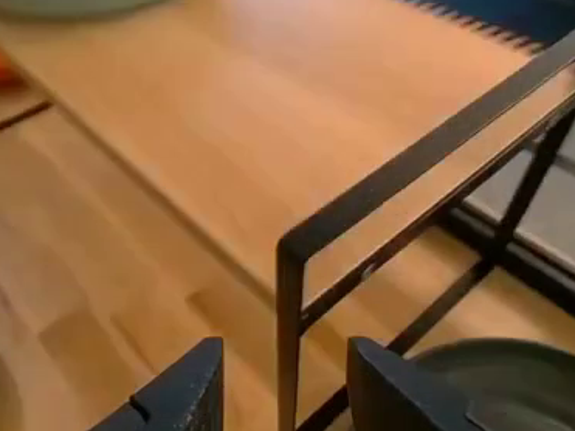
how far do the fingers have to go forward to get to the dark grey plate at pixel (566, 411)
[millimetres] ~142 mm.
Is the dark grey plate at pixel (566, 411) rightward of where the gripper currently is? Yes.
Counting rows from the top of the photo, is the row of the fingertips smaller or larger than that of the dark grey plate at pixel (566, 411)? Smaller.
